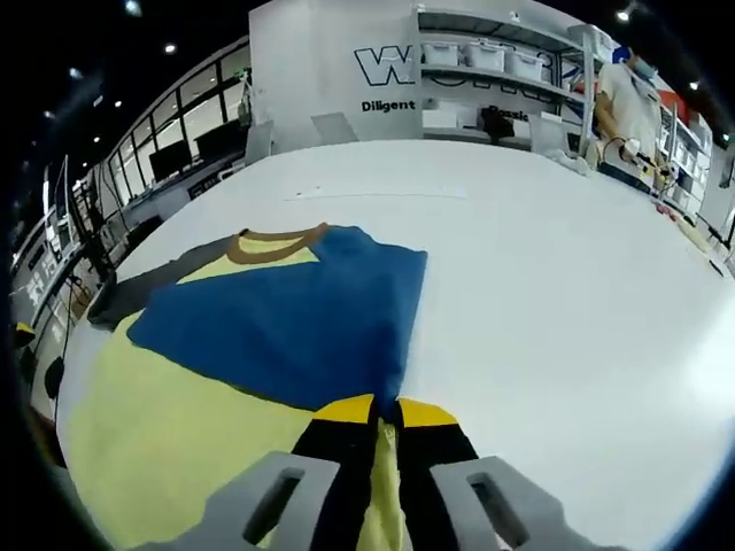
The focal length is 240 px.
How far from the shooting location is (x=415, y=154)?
0.563m

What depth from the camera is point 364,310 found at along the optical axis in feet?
0.522

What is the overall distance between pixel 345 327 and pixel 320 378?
1.45 inches

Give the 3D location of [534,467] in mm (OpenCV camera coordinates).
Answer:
(80, 94, 80)

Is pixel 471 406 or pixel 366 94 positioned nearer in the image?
pixel 471 406

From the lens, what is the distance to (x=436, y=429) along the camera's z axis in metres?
0.077

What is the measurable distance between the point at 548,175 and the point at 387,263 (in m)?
0.565

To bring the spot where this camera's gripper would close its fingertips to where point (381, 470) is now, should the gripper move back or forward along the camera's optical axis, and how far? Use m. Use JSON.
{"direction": "back", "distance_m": 0.037}

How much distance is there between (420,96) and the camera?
1369 mm

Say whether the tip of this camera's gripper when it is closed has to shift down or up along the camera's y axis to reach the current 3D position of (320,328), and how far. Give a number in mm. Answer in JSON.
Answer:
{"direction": "up", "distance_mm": 29}

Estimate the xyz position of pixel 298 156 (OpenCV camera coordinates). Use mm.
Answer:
(-290, -460, 721)

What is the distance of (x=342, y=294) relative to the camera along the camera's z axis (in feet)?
0.568

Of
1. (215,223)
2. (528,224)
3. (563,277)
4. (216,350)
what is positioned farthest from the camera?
(215,223)

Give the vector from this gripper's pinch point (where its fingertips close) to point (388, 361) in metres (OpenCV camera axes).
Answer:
(-0.007, -0.015, 0.002)

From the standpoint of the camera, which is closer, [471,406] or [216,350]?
[471,406]

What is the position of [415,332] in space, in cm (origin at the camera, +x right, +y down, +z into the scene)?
(2.3, 2.9, 15.7)

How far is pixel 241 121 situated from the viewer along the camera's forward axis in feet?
5.491

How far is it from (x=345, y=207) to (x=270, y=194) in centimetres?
20.8

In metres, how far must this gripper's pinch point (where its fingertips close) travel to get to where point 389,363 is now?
0.015

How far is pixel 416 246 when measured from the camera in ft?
0.759

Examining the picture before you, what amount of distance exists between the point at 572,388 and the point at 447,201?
27.7 cm

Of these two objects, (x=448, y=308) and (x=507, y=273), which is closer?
(x=448, y=308)

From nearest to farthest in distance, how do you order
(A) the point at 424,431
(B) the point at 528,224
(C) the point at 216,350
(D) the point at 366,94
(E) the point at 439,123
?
(A) the point at 424,431 < (C) the point at 216,350 < (B) the point at 528,224 < (E) the point at 439,123 < (D) the point at 366,94

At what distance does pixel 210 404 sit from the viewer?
11.6cm

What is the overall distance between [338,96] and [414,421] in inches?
105.39

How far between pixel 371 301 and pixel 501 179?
401mm

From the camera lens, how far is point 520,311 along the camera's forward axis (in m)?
0.160
